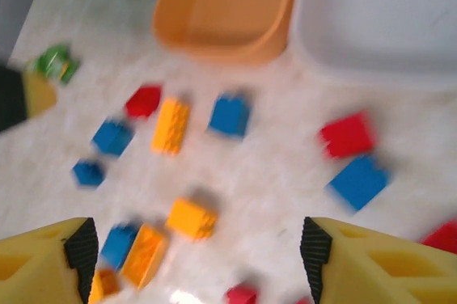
Q1. Relative to the photo, should the ungripped blue lego @ (361, 180) be pushed down or up so it arrives at the orange container @ (226, 1)?
A1. up

Q2. Which is it for the red lego @ (348, 136) to reach the orange container @ (226, 1): farther from the camera, or closer to it?
A2. farther

Q3. Horizontally in the photo, is the path from the ungripped blue lego @ (361, 180) to the orange container @ (226, 1) to the right or to the left?
A3. left

Q4. Hey, the gripper's getting a bit close to the red lego @ (348, 136) — which way should it scoot sideways to line up?
A4. right

Q5. With the ungripped blue lego @ (361, 180) as the destination, does the orange container @ (226, 1) travel closer to the camera or farther from the camera?
A5. closer

Q6. In the frame, which way do you look from the red lego @ (348, 136) to find the orange container @ (226, 1): down or up?
A6. up

